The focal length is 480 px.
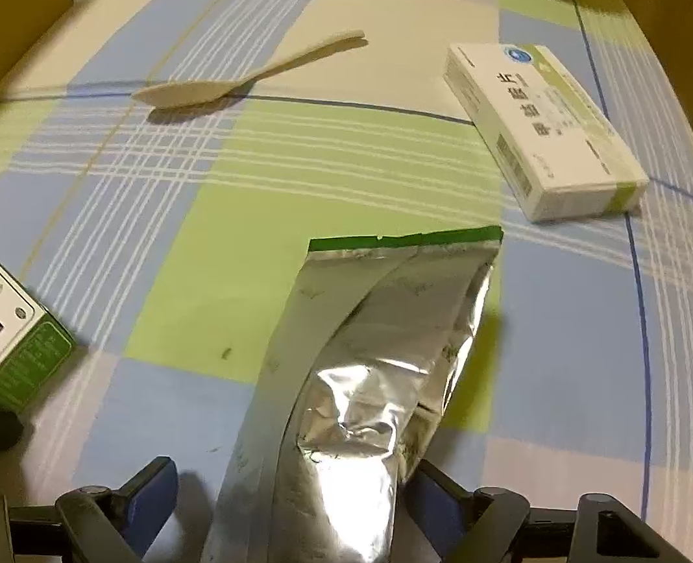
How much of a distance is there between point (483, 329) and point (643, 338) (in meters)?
0.08

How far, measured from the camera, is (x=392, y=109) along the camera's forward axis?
26.3 cm

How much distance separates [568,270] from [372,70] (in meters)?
0.17

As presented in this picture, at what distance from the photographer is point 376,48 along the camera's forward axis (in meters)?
0.30

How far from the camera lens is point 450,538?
0.09 m

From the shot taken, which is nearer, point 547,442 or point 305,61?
point 547,442

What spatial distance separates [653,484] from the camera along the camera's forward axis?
15.7cm

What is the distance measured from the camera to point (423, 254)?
0.441ft

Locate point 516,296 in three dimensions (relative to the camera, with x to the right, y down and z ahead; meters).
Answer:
(0.073, 0.005, 0.200)

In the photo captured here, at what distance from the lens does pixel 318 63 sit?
288 mm

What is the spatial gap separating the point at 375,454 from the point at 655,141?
29.6 cm

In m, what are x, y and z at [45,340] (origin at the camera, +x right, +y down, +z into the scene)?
(-0.115, 0.020, 0.161)

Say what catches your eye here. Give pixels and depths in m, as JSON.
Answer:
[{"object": "pale spoon", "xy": [252, 76], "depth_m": 0.273}, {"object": "foil pouch", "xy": [369, 382], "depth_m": 0.108}, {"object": "white medicine box", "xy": [543, 129], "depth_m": 0.225}]

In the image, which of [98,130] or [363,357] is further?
[98,130]

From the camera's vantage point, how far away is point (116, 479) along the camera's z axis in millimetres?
152

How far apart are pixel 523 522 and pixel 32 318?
6.73 inches

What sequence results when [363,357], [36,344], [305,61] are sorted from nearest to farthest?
[363,357]
[36,344]
[305,61]

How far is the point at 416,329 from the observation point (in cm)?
11.5
